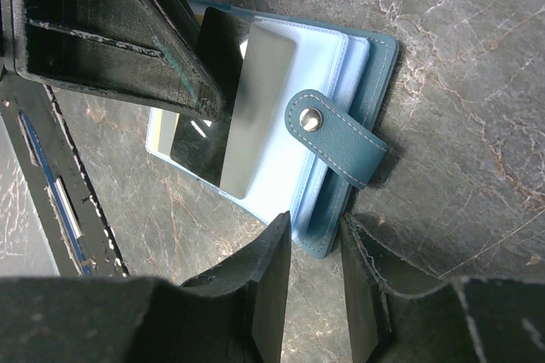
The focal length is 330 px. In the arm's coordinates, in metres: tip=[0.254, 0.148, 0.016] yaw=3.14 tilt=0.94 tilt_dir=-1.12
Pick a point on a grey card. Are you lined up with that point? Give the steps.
Grey card: at (269, 47)
Where the gripper would land, going straight down: (318, 218)
Error right in the image ≈ -0.024 m
Error up in the image ≈ 0.080 m
Image right, in the arm's axes = (cos(yaw), sin(yaw)) = (cos(3.14), sin(3.14)) = (-1.000, 0.002)
Image up, in the arm's axes = (-sin(yaw), cos(yaw)) = (-0.002, -1.000)
Move = error right · image right + error up · image up = -0.024 · (-1.000, 0.002) + 0.080 · (-0.002, -1.000) = (0.024, -0.080) m
Target = tip + move = (0.254, 0.148) + (0.024, -0.080) = (0.278, 0.068) m
Length of the move = √(0.024² + (-0.080)²) = 0.084 m
Lined up (within 0.02 m)? 0.084 ≥ 0.02, so no
